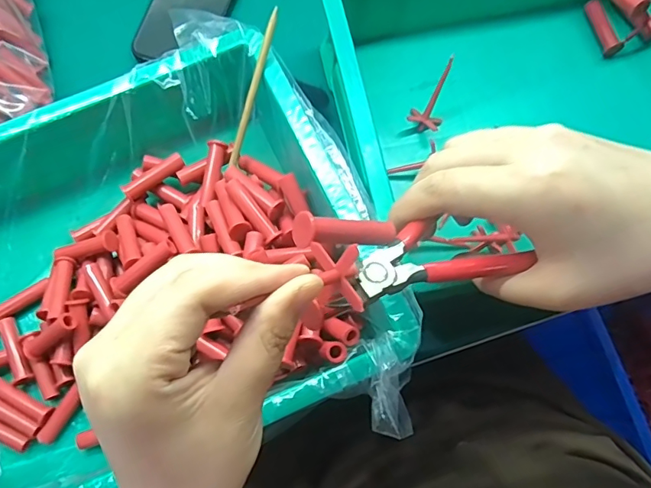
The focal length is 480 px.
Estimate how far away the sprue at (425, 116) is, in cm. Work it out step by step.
Edge pixels: (454, 57), (407, 120)
Real size ≈ 6.4 cm
Apparent size = √((454 - 407)² + (120 - 57)²) = 79 px
Depth = focal length × real size / apparent size = 480 × 6.4 / 79 = 38.9 cm
